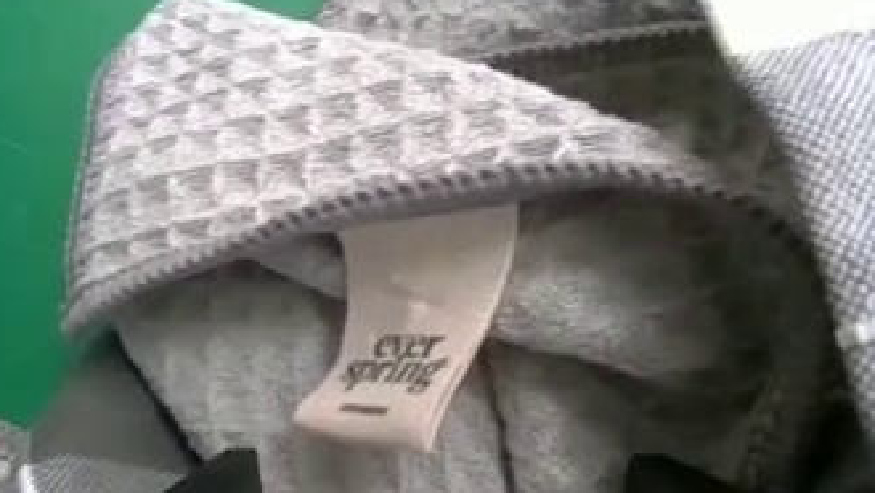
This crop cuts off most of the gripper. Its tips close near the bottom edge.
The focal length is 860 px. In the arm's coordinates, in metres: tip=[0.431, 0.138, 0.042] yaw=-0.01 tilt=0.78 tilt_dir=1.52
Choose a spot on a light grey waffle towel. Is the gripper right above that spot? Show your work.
Light grey waffle towel: pixel (526, 390)
Spot straight below the gripper: (456, 490)
Offset right in the image ≈ 0.008 m
Offset up in the image ≈ 0.010 m
Image right, in the arm's axes = (cos(yaw), sin(yaw)) = (cos(-0.01), sin(-0.01)) = (1.000, -0.010)
Image up, in the arm's axes = (-sin(yaw), cos(yaw)) = (0.010, 1.000)
Move = offset right · image right + offset up · image up = 0.008 · (1.000, -0.010) + 0.010 · (0.010, 1.000) = (0.008, 0.010) m
New position = tip + move = (0.431, 0.138) + (0.008, 0.010) = (0.439, 0.148) m
Distance to move = √(0.008² + 0.010²) = 0.013 m
Lined up (within 0.02 m)? 0.013 < 0.02, so yes
